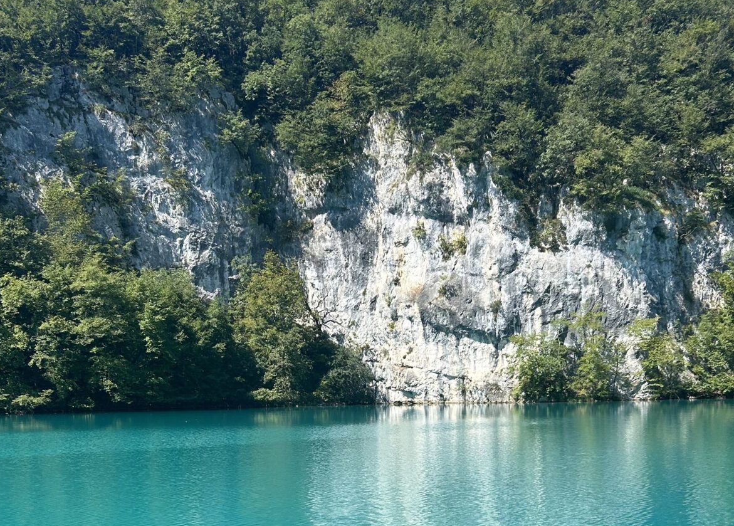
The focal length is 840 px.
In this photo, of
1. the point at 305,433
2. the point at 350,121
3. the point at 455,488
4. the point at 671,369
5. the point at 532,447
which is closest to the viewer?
the point at 455,488

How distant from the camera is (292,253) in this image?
211 feet

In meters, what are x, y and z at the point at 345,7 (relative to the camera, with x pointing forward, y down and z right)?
(70.37, -21.56, -1.80)

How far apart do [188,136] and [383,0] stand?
70.0 ft

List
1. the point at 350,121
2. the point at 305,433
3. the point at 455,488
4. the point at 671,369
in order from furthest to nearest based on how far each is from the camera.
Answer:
the point at 350,121 > the point at 671,369 > the point at 305,433 > the point at 455,488

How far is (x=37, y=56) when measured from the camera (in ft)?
200

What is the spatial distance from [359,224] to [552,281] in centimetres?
1531

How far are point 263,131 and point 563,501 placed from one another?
48.4 m

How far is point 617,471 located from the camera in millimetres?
26994

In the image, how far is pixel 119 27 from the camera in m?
63.7

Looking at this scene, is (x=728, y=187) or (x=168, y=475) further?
(x=728, y=187)

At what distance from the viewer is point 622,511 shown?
71.3 feet

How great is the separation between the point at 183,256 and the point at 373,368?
1609cm

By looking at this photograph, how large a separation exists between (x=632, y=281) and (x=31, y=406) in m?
38.0

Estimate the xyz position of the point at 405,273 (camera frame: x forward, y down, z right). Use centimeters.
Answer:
(5971, 71, 272)

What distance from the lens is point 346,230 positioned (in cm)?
6341

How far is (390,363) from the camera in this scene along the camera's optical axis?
191 ft

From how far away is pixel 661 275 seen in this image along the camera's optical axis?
55.8 meters

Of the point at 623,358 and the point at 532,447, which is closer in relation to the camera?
the point at 532,447

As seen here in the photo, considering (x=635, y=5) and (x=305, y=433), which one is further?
(x=635, y=5)

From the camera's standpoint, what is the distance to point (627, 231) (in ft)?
184

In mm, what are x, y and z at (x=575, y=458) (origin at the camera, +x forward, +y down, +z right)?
(29761, 6922, 7367)

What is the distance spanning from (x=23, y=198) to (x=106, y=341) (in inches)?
563
